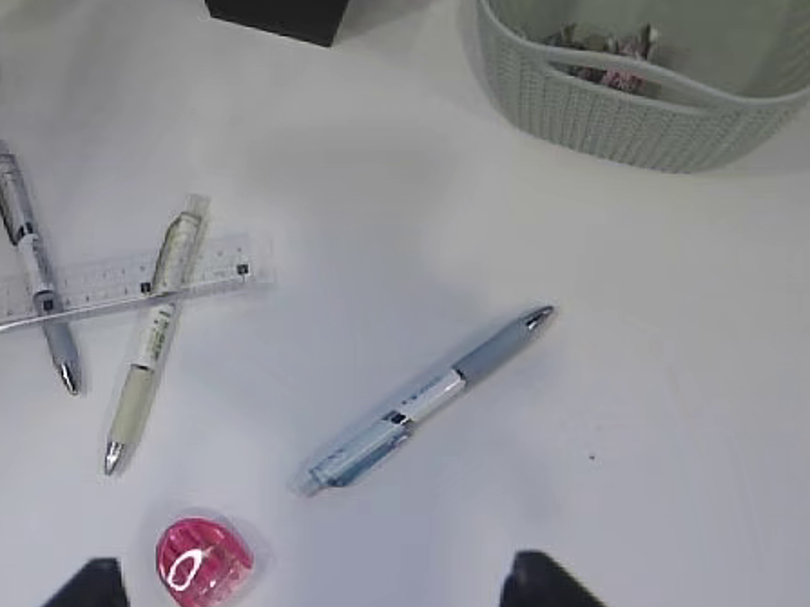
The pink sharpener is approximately 40 millimetres in width.
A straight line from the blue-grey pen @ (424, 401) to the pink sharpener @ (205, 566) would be 126 millimetres long.
